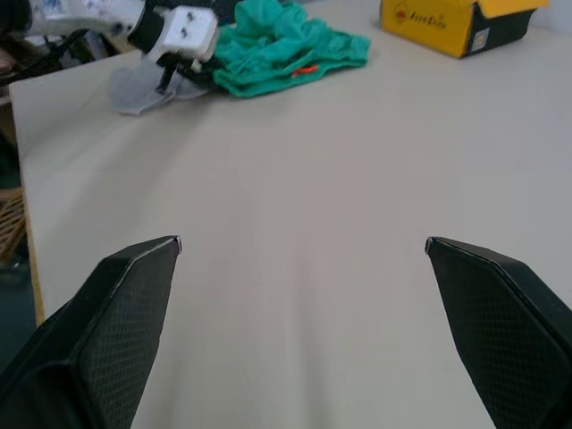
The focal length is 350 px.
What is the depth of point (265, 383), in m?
0.19
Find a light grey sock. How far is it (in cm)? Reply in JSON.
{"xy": [138, 89], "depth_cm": 49.8}
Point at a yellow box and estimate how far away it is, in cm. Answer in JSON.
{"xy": [456, 21], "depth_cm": 48.1}
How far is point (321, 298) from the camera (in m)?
0.23
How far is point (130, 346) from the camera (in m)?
0.07
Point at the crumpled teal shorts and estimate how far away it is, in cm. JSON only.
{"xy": [290, 46], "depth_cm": 46.8}
